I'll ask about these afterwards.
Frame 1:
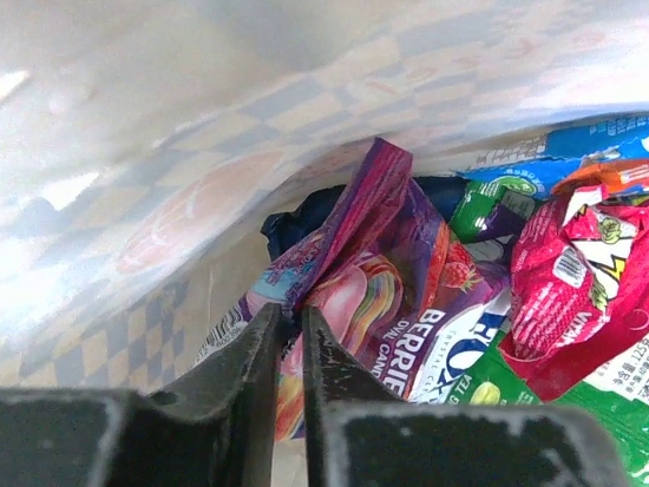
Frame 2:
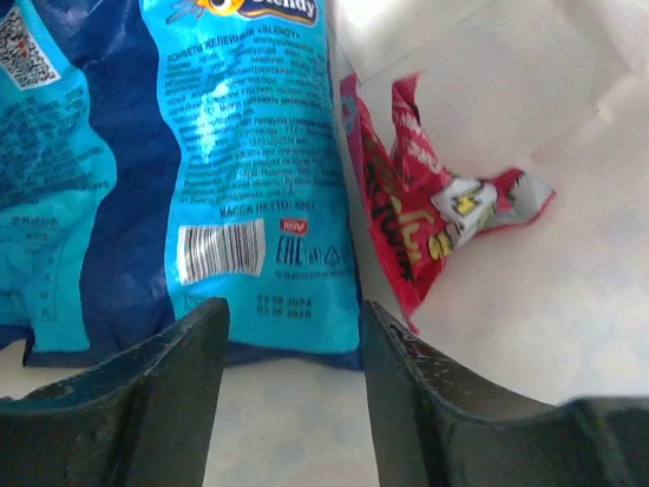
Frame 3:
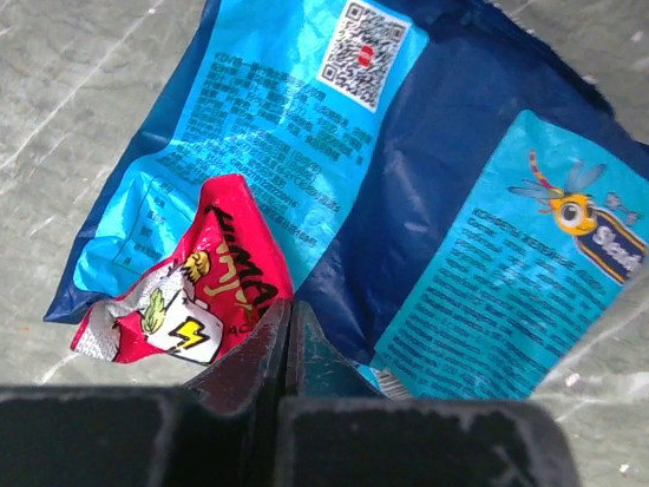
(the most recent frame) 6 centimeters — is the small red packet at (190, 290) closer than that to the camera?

Nope.

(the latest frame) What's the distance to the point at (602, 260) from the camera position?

About 14.7 centimeters.

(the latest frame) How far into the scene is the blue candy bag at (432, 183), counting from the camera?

About 14.7 centimeters.

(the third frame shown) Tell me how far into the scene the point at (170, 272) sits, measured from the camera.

About 15.8 centimeters.

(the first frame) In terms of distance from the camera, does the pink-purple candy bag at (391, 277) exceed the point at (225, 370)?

Yep.

